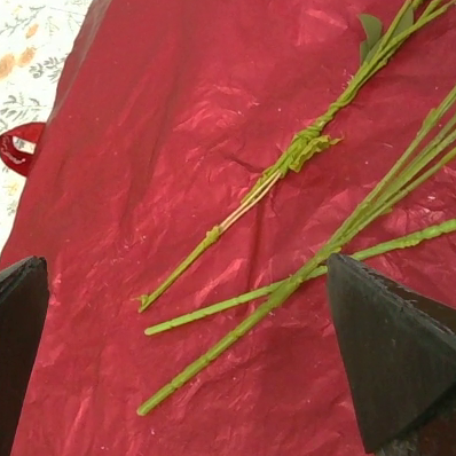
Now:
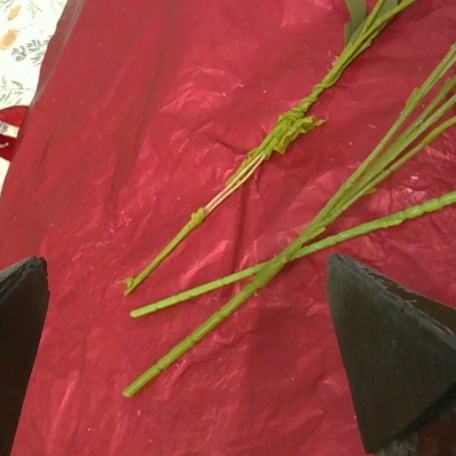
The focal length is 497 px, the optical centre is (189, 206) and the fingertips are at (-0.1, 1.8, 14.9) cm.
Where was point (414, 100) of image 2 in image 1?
[431, 119]
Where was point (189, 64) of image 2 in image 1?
[205, 83]
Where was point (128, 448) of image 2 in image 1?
out of view
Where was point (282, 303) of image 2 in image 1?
[297, 323]
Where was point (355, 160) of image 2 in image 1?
[371, 180]
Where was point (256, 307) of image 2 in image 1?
[271, 327]
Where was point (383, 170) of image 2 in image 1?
[400, 189]
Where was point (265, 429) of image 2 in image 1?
[280, 451]
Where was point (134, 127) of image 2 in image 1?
[150, 144]
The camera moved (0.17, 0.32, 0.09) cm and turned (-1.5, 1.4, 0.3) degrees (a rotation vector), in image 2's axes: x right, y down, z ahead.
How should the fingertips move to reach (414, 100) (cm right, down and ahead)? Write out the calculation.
Match in image 1: (431, 119)
Lens distortion: small
Corrected for the turn = (431, 119) rotated by (1.5, -1.4, -0.3) degrees = (417, 105)
Disparity in y = 105 - 100 = 5 px, too small to triangulate
Depth ≈ 25.4 cm
Right of the camera = (x - centre x) · depth / focal length = (414 - 189) · 25.4 / 497 = 11.5 cm
Down from the camera = (y - centre y) · depth / focal length = (100 - 206) · 25.4 / 497 = -5.4 cm
From the fingertips = (right, down, depth) - fingertips = (11.5, -5.4, 25.4) - (-0.1, 1.8, 14.9) = (11.6, -7.2, 10.5) cm
Between the fingers? no
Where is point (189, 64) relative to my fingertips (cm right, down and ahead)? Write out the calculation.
Match in image 1: (205, 83)
Lens distortion: small
Corrected for the turn = (205, 83) rotated by (1.5, -1.4, -0.3) degrees = (192, 69)
Disparity in y = 69 - 64 = 5 px, too small to triangulate
Depth ≈ 37.8 cm
Right of the camera = (x - centre x) · depth / focal length = (189 - 189) · 37.8 / 497 = 0.0 cm
Down from the camera = (y - centre y) · depth / focal length = (64 - 206) · 37.8 / 497 = -10.8 cm
From the fingertips = (right, down, depth) - fingertips = (0.0, -10.8, 37.8) - (-0.1, 1.8, 14.9) = (0.1, -12.6, 22.9) cm
Between the fingers? no
